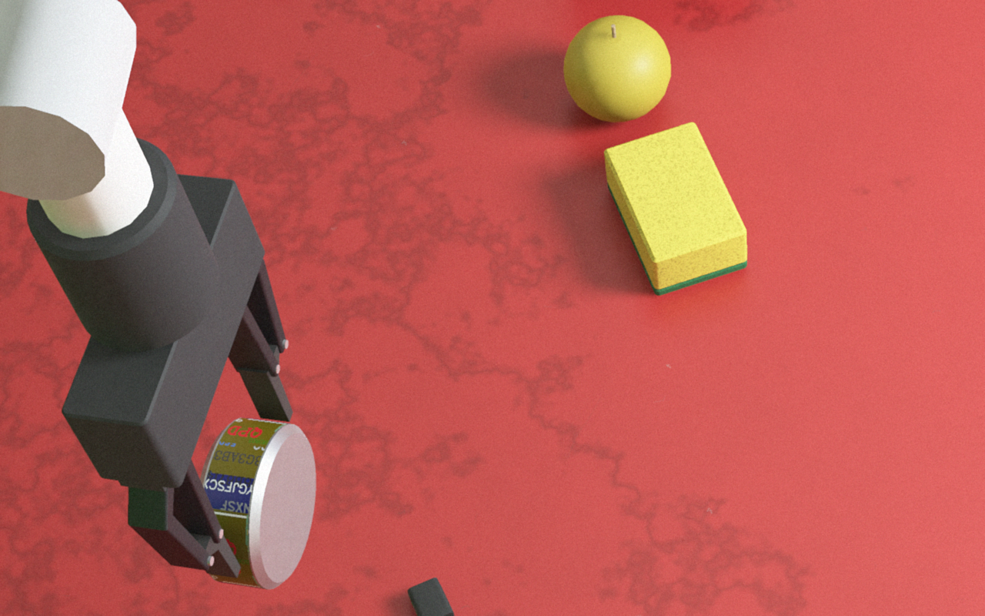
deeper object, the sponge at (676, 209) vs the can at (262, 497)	the sponge
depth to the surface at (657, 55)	1.50 m
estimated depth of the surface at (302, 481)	1.25 m
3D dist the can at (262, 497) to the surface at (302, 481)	0.05 m
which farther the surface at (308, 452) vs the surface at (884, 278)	the surface at (884, 278)
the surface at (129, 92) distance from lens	1.60 m
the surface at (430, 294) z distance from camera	1.48 m
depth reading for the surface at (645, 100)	1.51 m
